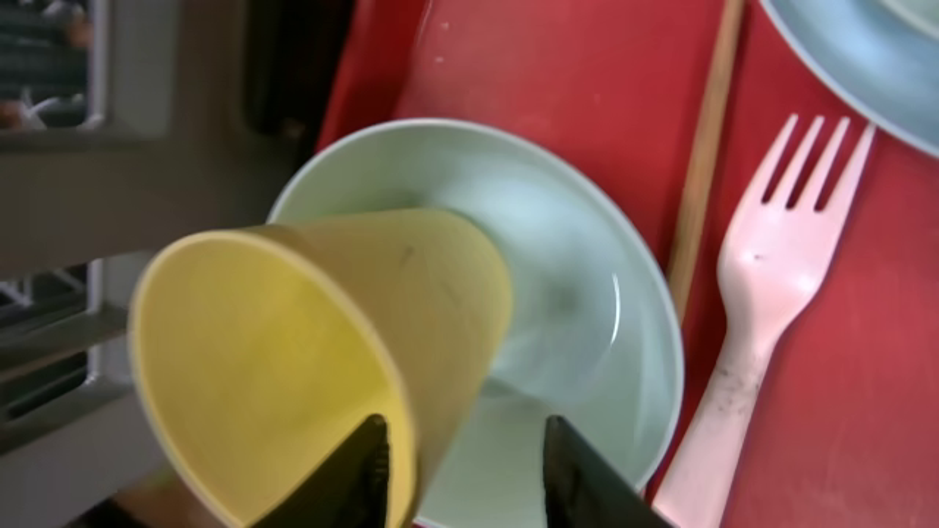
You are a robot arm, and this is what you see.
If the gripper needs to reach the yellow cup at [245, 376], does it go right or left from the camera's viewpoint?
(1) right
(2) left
2
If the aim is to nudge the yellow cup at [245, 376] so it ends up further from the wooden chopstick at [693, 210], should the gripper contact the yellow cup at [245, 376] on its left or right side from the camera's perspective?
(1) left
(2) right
2
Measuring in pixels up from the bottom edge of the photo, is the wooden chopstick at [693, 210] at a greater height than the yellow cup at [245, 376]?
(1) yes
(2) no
1
